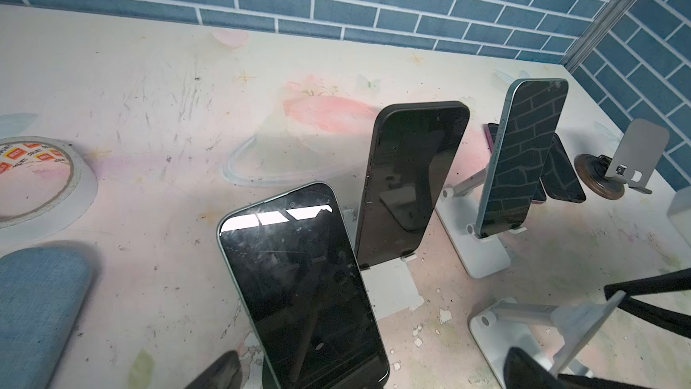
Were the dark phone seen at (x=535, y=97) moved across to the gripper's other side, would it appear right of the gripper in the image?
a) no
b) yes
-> a)
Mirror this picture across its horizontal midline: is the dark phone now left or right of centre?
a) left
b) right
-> b)
